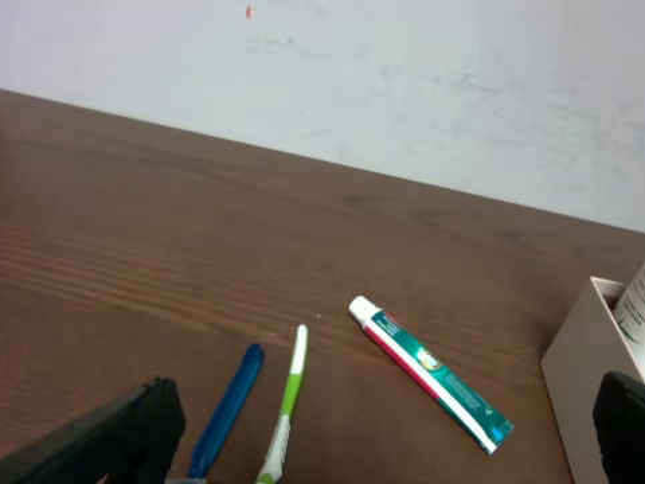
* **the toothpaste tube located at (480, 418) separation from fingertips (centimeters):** 21.9
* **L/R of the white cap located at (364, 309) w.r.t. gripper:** left
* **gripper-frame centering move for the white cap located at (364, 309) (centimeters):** 1.0 left and 12.4 down
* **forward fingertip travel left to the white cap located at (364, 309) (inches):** 8.3
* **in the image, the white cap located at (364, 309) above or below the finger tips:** above
